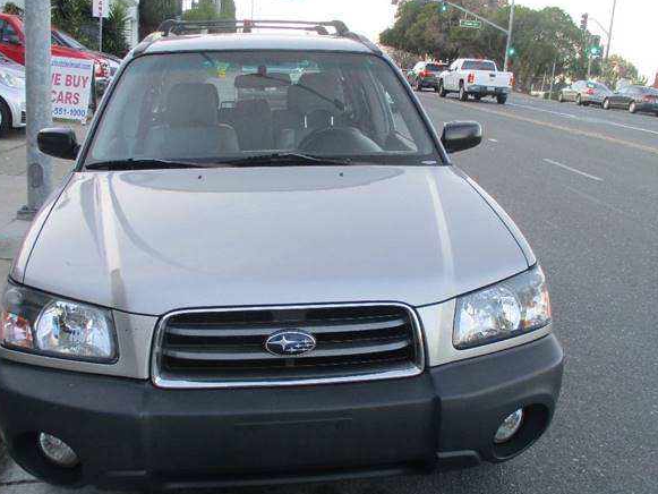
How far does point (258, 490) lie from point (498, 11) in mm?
76852

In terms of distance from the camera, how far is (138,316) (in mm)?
2487

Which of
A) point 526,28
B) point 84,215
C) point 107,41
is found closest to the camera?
point 84,215

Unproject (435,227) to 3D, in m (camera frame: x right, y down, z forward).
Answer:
(0.39, -0.07, 2.96)

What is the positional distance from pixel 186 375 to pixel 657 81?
6814 cm

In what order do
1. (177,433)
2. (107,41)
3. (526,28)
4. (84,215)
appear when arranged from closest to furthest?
(177,433)
(84,215)
(107,41)
(526,28)

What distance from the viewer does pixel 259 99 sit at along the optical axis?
4.24m

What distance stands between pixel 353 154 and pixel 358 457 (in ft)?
5.78

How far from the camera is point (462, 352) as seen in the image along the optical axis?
8.63ft

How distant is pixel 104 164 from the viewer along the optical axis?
365 cm

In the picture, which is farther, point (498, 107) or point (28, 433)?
point (498, 107)

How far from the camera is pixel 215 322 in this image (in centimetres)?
250

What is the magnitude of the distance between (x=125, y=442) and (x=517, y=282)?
55.8 inches

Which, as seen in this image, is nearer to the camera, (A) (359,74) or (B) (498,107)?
(A) (359,74)

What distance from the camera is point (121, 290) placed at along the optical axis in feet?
8.31

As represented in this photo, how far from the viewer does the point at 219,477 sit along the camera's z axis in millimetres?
2529

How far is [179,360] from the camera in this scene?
8.25 ft

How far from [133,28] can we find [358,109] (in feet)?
123

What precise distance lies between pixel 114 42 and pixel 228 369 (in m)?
28.3

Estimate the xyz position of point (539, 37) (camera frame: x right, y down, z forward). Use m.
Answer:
(19.58, -19.42, 75.51)

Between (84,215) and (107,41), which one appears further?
(107,41)

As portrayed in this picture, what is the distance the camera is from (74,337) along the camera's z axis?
101 inches

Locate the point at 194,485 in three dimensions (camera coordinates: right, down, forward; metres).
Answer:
(-0.43, 0.76, 2.53)
